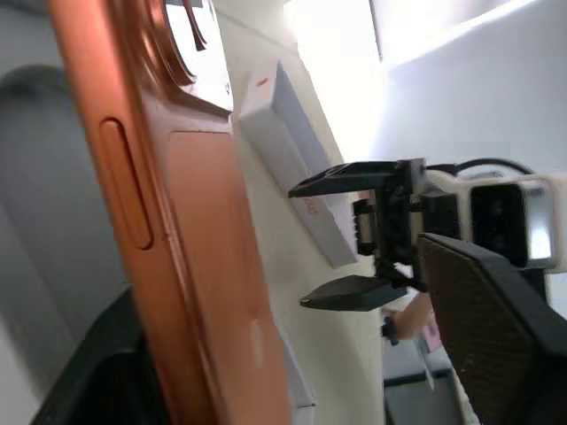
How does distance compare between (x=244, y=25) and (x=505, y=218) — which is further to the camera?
(x=244, y=25)

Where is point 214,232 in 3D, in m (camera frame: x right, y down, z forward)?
(-0.015, 0.004, 0.074)

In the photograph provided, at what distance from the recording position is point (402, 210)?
0.685 feet

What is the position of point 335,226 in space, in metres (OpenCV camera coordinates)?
(0.050, 0.011, 0.343)

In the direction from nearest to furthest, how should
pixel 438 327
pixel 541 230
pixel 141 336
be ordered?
pixel 141 336, pixel 438 327, pixel 541 230

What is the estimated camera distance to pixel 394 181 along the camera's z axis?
0.694 ft

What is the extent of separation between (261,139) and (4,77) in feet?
0.636

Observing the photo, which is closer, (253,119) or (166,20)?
(166,20)

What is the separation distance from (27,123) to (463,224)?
0.190 m

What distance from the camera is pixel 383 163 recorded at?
21.5 cm

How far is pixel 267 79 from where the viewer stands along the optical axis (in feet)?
0.974

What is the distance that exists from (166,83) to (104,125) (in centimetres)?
1.7

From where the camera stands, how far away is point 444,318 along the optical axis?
0.084m

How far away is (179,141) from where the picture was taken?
66 mm

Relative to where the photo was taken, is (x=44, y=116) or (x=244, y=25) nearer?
(x=44, y=116)

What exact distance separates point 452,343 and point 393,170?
14.3 centimetres

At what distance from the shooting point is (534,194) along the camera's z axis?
0.510 feet

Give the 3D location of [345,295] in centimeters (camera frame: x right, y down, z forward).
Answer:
(3.4, 4.4, 19.2)

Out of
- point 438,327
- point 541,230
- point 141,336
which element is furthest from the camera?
point 541,230

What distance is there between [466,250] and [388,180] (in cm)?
13.8

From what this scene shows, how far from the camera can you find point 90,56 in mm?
50

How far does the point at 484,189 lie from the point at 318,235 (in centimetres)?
18.6

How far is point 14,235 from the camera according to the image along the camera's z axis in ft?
0.254
